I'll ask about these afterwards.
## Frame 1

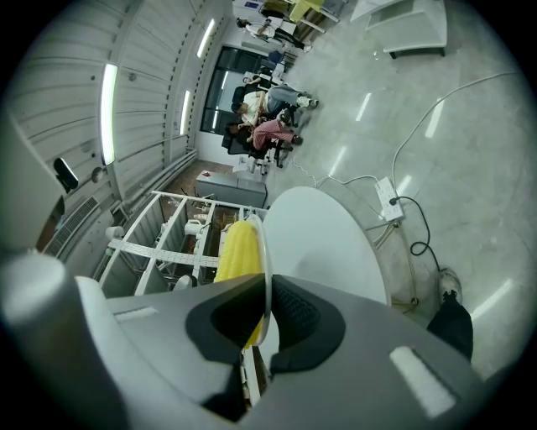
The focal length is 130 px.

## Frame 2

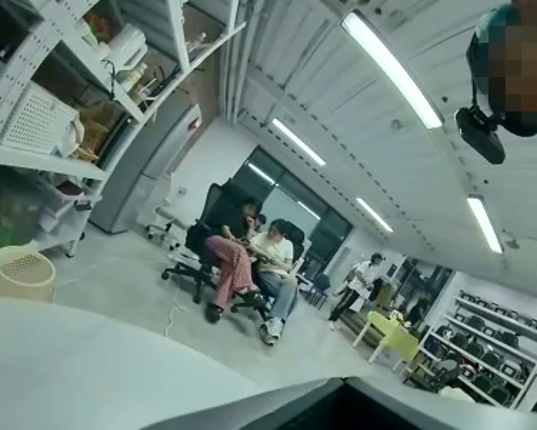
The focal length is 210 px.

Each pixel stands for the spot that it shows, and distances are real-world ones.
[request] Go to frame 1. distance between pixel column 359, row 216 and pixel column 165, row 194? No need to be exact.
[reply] about 2.2 metres
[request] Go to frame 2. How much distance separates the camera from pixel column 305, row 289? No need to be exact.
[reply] about 4.2 metres
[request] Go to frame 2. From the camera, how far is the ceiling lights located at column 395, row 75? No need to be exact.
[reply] about 1.4 metres
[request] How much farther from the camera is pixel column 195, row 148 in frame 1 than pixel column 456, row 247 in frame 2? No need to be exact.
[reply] 0.9 metres
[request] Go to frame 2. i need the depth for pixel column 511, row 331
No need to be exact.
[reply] about 1.6 metres
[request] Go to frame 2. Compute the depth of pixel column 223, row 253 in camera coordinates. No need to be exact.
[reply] about 1.8 metres
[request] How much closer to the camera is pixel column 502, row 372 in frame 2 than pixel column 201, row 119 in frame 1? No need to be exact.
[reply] 2.3 metres
